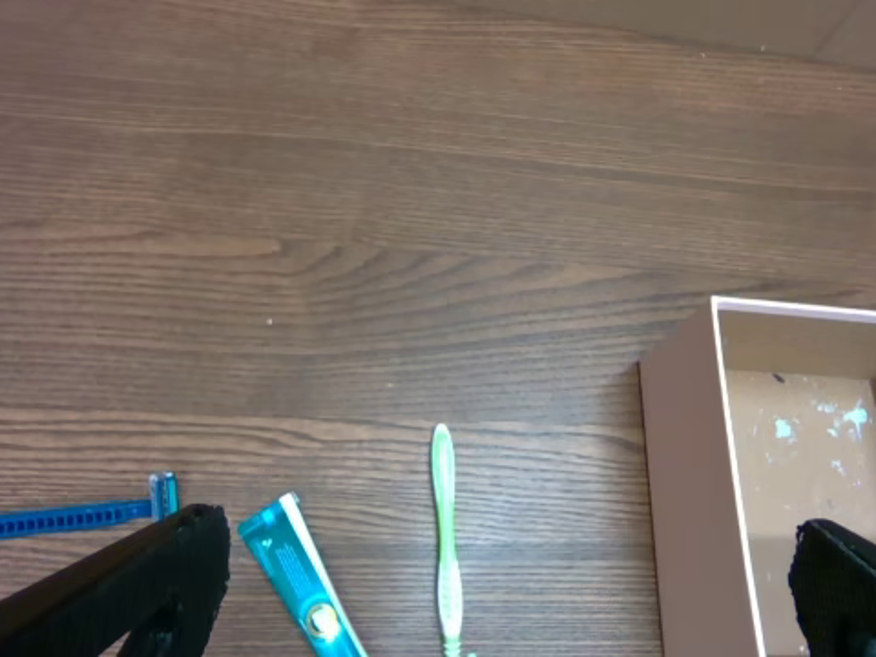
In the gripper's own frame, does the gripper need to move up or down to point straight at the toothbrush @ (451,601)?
Down
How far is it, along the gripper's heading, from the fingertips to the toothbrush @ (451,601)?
15.4 centimeters
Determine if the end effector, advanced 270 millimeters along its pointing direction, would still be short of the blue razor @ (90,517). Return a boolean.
False
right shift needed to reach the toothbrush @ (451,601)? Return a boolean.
False
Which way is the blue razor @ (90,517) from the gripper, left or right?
Left
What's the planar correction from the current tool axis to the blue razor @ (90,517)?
22.1 centimeters to the left, 15.4 centimeters down
